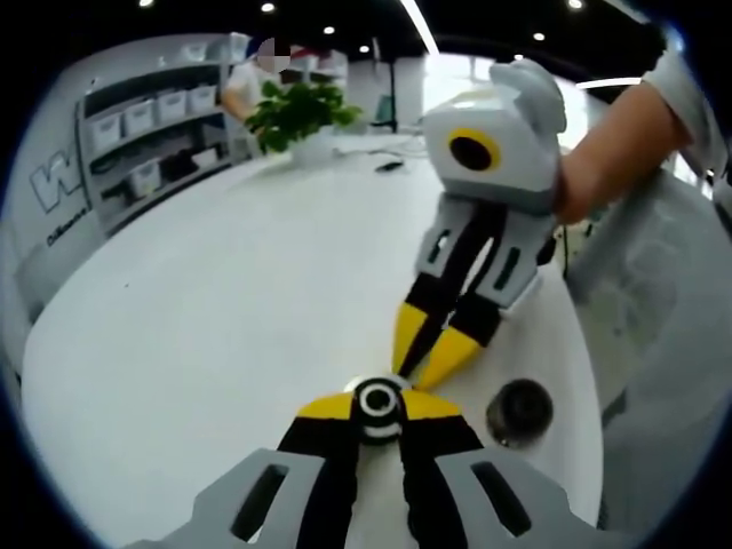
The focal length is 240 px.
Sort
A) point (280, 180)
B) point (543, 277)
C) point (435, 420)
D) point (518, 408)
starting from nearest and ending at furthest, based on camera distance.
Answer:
1. point (435, 420)
2. point (518, 408)
3. point (543, 277)
4. point (280, 180)

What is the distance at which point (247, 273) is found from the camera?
0.25 m

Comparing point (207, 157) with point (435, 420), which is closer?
point (435, 420)

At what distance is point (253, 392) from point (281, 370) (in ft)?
0.09

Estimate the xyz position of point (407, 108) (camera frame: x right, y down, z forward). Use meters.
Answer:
(0.673, -3.330, 3.791)

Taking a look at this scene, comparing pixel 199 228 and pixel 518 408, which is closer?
pixel 518 408

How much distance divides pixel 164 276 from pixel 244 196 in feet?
1.04

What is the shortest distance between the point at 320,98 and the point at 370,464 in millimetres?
771

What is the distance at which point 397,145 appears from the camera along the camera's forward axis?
973mm

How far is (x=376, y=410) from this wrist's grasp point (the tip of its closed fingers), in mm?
10

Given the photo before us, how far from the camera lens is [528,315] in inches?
7.33

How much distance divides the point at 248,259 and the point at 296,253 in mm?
65

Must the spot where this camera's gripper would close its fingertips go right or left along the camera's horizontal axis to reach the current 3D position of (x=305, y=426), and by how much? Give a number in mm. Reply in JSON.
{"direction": "left", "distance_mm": 29}

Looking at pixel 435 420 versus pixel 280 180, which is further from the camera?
pixel 280 180

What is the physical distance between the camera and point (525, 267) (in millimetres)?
110

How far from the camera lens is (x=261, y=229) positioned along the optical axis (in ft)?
1.11

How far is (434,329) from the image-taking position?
147 mm

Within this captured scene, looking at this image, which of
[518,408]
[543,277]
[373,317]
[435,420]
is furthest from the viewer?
[543,277]

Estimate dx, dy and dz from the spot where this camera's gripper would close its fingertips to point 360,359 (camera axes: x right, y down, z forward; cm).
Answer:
(-1.2, -0.4, 4.8)

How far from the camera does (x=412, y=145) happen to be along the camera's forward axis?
97.8 cm

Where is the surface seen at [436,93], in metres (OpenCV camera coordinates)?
(1.192, -3.522, 3.445)

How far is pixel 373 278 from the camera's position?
23.4 centimetres

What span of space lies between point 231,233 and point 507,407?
1.334ft

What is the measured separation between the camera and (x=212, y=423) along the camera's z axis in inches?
4.59

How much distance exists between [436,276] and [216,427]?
177 mm

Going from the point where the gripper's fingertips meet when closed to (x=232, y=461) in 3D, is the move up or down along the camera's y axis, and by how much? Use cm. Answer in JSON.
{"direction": "down", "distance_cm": 5.1}

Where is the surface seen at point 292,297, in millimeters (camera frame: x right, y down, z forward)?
(-74, 16, 216)
